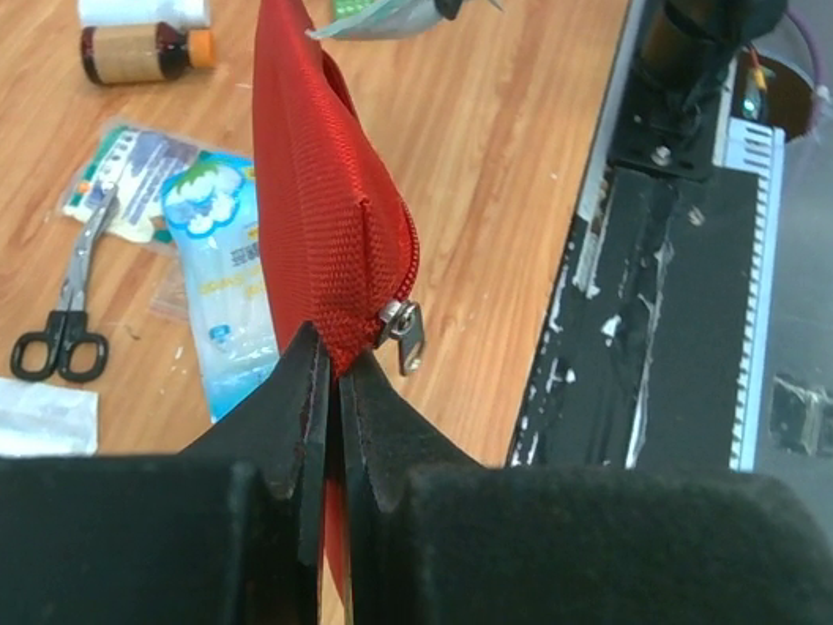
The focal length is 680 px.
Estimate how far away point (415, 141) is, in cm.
51.1
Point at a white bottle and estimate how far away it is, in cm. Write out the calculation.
Location: (144, 2)
Endpoints: (77, 3), (208, 7)
Span in pixels = sqrt((208 - 77)**2 + (7 - 3)**2) = 131 px
Real span ~ 10.4 cm
Distance from the camera = focal length * real span / span in pixels = 680 * 10.4 / 131 = 54.0 cm
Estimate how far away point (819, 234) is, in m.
0.457
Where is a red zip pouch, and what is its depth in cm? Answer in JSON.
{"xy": [339, 247], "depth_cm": 12.2}
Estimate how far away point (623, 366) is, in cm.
41.9
